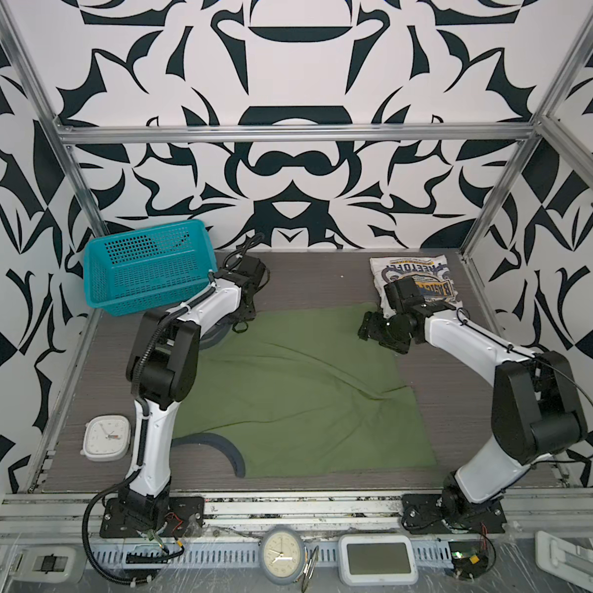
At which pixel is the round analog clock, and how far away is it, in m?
(281, 549), 0.680 m
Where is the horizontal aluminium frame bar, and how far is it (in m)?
(356, 133), 0.945 m
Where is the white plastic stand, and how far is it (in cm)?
(562, 557), 68.9 cm
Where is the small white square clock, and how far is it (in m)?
(106, 438), 0.824 m
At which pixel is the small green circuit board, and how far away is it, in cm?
(472, 556), 71.4 cm
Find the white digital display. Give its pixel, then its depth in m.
(378, 560), 0.670 m
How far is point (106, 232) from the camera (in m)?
1.195
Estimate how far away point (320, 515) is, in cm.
76.4
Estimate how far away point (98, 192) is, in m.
1.114
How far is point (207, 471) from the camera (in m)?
0.818
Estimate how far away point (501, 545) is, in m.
0.720
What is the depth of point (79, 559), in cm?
67.9
